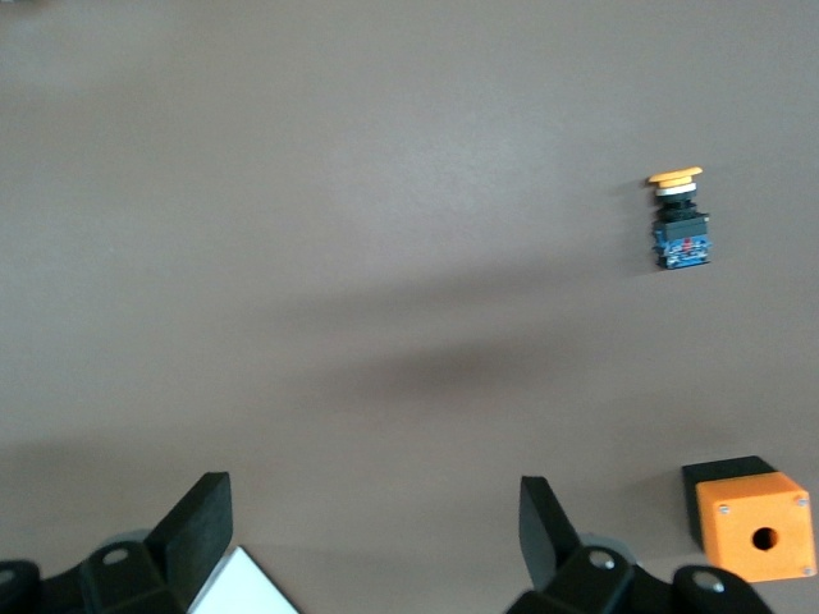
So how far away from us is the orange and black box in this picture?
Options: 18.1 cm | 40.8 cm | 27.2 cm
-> 40.8 cm
